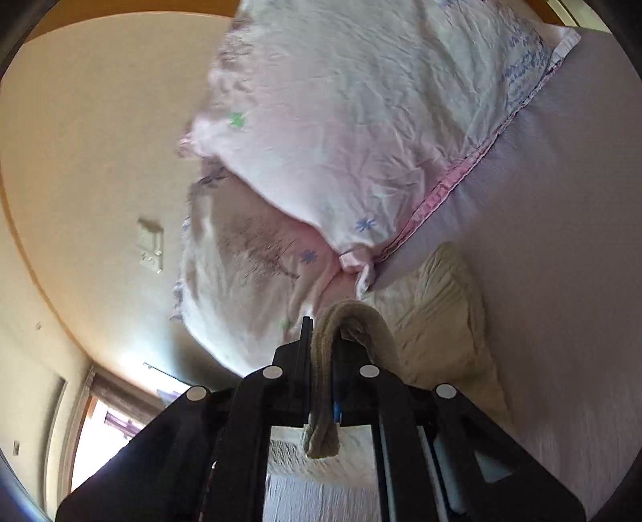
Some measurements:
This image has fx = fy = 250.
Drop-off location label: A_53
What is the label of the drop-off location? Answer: The drop-off location label is A_53.
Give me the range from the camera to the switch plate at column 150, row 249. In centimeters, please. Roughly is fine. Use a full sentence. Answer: From where the picture was taken, the switch plate at column 150, row 249 is about 59 cm away.
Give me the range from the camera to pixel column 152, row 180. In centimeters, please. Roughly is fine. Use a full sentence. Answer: The distance from the camera to pixel column 152, row 180 is 45 cm.
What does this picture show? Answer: A black gripper pinches a beige cloth over a bed with floral pillows.
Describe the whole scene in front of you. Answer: Your black gripper is holding part of a beige cloth above a bed with a pale purple sheet. Two floral pillows in white and pink lie one over the other beyond the cloth. A cream wall with a bright window at the lower left is beside the bed.
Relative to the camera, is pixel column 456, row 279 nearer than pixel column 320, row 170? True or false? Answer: True
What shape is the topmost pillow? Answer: Roughly rectangular and puffy
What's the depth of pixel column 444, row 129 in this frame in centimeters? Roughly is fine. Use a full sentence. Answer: From the viewpoint of this photo, pixel column 444, row 129 is 20 cm away.
